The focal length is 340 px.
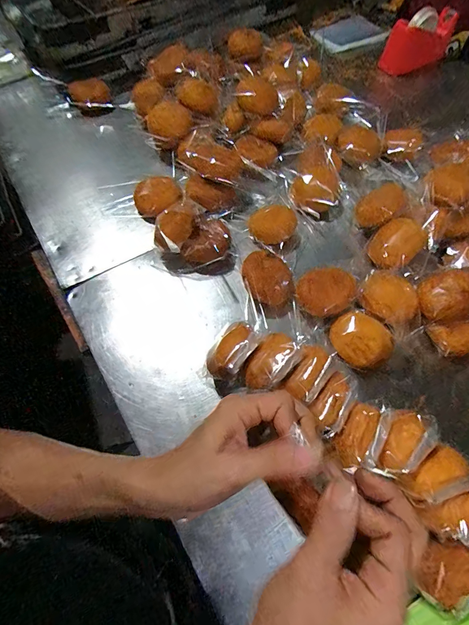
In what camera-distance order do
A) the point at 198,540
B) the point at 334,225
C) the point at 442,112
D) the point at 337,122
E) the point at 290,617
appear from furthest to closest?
1. the point at 442,112
2. the point at 337,122
3. the point at 334,225
4. the point at 198,540
5. the point at 290,617

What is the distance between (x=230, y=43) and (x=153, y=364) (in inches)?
34.28

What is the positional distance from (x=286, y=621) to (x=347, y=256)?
0.547 meters

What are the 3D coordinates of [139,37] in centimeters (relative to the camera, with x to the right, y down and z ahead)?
(-23.8, -69.0, 84.2)

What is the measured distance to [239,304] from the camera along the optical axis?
1.899 ft

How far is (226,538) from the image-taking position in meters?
0.422

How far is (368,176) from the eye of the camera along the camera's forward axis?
2.237ft

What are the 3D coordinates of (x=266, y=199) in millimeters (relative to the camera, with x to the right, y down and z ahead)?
(65, -229, 680)

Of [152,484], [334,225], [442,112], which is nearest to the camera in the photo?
[152,484]

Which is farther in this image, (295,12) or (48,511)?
(295,12)

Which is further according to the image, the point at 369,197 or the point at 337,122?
the point at 337,122

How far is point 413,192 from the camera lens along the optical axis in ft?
1.976

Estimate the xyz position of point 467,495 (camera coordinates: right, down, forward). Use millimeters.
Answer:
(260, 204, 377)

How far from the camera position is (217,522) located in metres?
0.429

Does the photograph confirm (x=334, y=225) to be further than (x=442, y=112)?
No

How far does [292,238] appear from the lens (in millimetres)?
632

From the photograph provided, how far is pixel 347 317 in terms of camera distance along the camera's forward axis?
0.523 m

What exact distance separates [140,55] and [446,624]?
3.946 ft

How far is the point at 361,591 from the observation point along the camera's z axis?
189 mm

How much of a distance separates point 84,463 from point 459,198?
2.205 ft

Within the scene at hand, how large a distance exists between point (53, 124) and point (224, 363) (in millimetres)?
842

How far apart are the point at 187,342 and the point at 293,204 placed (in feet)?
1.090

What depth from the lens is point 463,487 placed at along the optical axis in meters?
0.381
